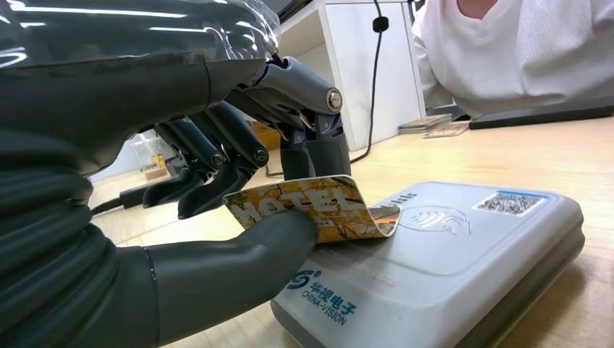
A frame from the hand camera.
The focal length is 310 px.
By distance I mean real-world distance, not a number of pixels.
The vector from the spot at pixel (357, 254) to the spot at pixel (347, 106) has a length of 40cm.
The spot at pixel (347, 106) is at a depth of 50cm.
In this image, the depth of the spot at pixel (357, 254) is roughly 13cm.
